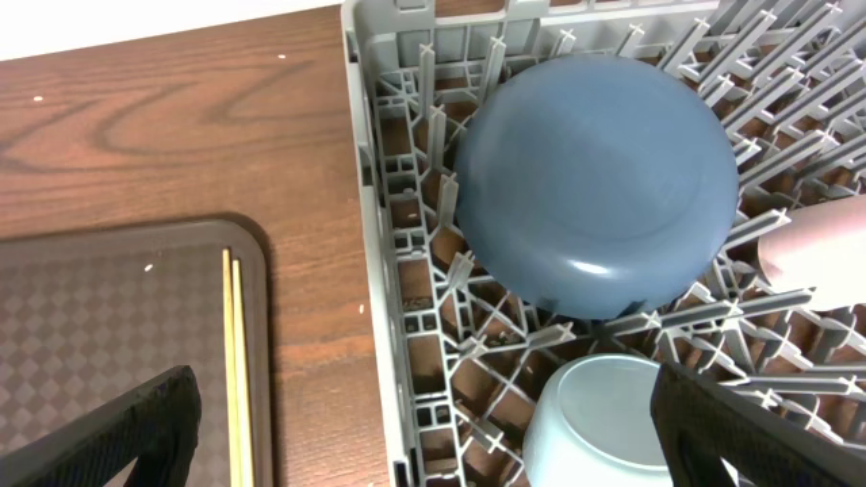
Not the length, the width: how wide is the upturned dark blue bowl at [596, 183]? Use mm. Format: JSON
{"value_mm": 181}

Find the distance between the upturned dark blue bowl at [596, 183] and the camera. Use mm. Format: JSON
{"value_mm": 278}

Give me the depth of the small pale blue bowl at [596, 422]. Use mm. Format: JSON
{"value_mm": 234}

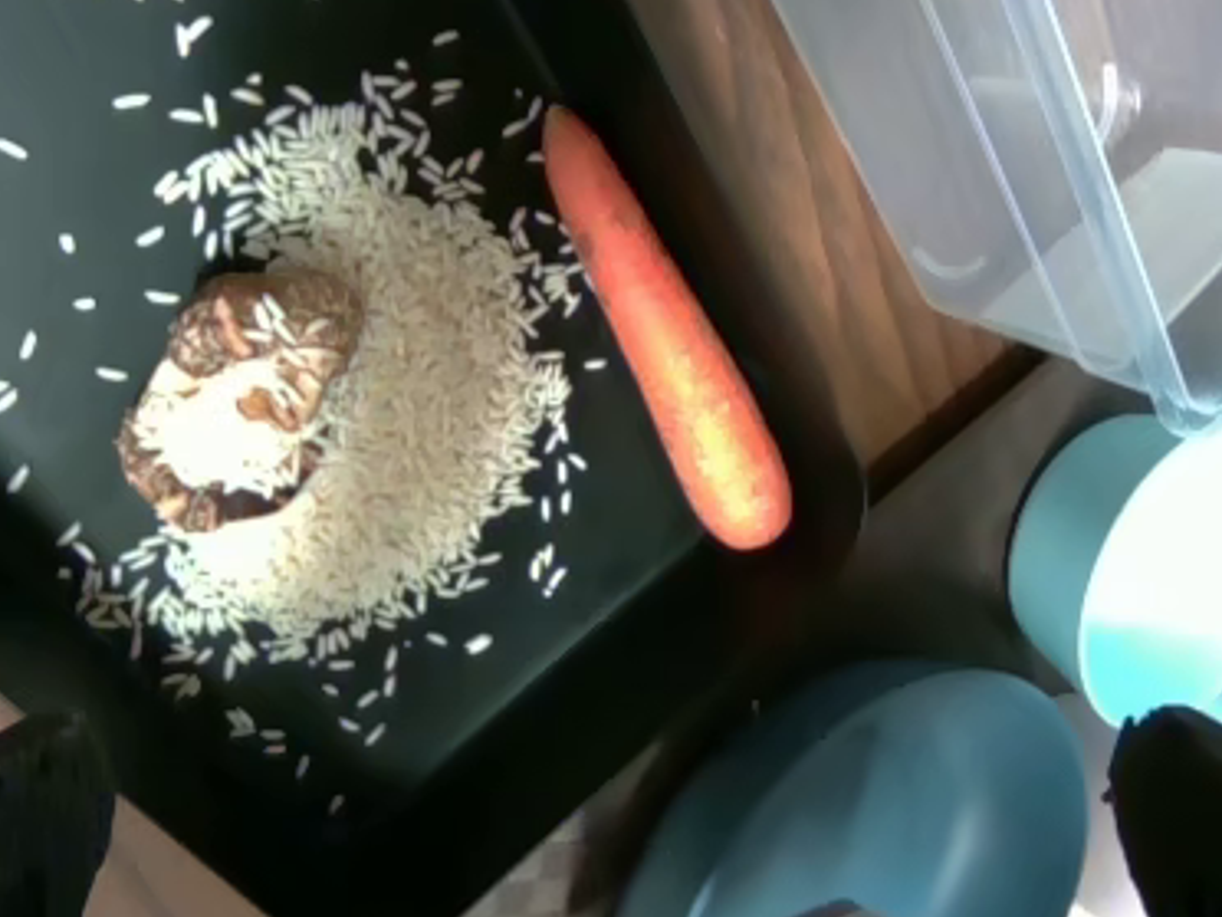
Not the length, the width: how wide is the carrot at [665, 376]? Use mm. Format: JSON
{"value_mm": 24}

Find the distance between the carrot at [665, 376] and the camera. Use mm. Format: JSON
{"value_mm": 284}

